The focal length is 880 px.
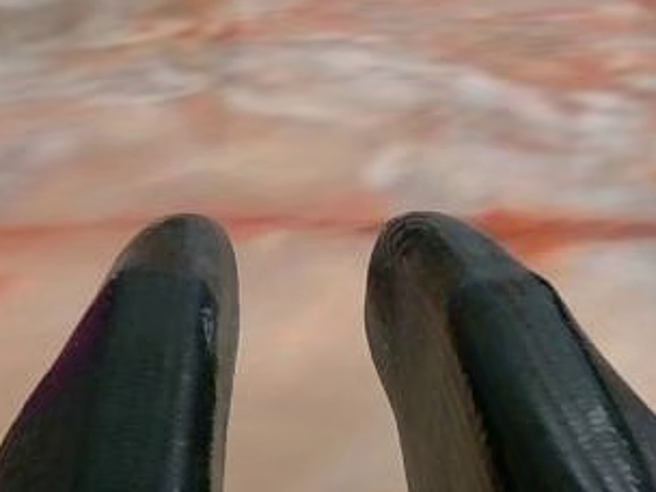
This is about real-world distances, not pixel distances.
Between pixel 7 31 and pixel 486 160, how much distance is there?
24.7 centimetres

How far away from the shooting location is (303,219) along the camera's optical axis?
0.870 feet

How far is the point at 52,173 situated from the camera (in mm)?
292

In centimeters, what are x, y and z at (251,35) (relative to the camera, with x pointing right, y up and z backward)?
(-3.4, 9.4, -39.1)

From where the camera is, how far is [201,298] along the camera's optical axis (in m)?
0.074

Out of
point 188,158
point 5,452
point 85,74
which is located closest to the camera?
point 5,452

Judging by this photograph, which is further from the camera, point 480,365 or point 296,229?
point 296,229

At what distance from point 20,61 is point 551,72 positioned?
0.226m

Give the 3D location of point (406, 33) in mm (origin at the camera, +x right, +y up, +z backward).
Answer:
(35, 93, -388)

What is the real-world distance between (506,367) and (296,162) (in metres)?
0.229

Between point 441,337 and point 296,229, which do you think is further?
point 296,229

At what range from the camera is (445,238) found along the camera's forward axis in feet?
0.294

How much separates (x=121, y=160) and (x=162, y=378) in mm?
244

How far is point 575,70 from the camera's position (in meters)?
0.350

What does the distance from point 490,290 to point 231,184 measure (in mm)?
212

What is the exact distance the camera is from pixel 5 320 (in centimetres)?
22.9

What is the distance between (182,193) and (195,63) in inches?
4.18

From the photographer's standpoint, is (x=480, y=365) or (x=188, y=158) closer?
(x=480, y=365)

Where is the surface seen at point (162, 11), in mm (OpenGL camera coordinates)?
(-81, 115, -422)

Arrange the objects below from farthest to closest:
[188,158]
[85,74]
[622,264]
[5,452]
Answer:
[85,74] → [188,158] → [622,264] → [5,452]

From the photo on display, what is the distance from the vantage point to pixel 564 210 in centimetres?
26.8

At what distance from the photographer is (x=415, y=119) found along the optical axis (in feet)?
1.042

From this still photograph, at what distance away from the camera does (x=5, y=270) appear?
9.72 inches
